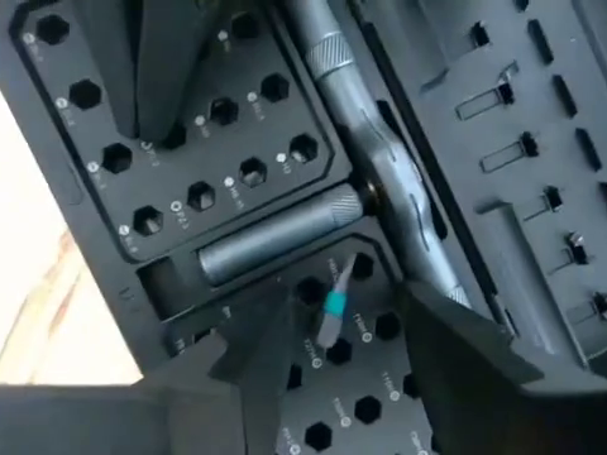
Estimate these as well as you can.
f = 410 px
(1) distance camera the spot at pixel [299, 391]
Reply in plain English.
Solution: The photo places the spot at pixel [299, 391] at a depth of 4.2 inches.
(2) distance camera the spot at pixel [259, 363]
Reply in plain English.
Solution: The photo places the spot at pixel [259, 363] at a depth of 2.6 inches.
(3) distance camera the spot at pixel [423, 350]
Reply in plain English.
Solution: The photo places the spot at pixel [423, 350] at a depth of 3.4 inches.
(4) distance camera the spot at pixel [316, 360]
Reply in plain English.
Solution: The photo places the spot at pixel [316, 360] at a depth of 4.2 inches.
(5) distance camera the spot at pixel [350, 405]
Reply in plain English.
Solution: The photo places the spot at pixel [350, 405] at a depth of 4.3 inches.
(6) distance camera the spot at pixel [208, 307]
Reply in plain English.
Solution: The photo places the spot at pixel [208, 307] at a depth of 4.1 inches.
